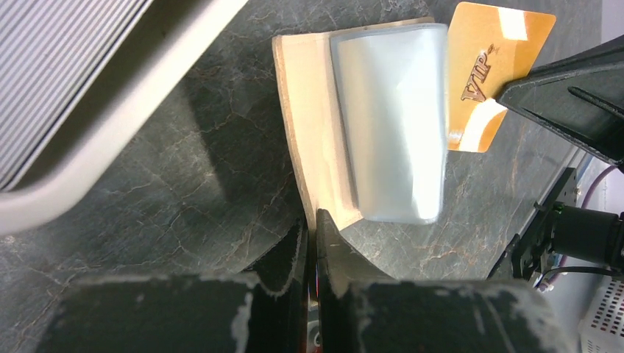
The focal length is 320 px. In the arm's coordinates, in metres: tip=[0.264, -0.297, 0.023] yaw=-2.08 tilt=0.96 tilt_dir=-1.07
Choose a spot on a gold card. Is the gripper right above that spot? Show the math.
Gold card: pixel (497, 34)
Spot straight below the gripper: (295, 211)
Offset right in the picture ~ 0.099 m
Offset up in the picture ~ 0.092 m
Picture right, in the arm's axes = (cos(yaw), sin(yaw)) = (cos(-2.08), sin(-2.08)) = (-0.487, -0.873)
Picture up, in the arm's axes = (-sin(yaw), cos(yaw)) = (0.873, -0.487)
Move = offset right * picture right + offset up * picture up = 0.099 * (-0.487, -0.873) + 0.092 * (0.873, -0.487) = (0.032, -0.131) m
Goal = tip + move = (0.264, -0.297) + (0.032, -0.131) = (0.296, -0.428) m
Length of the move = sqrt(0.032**2 + (-0.131)**2) = 0.135 m
Lined up (within 0.02 m)? 0.135 >= 0.02, so no
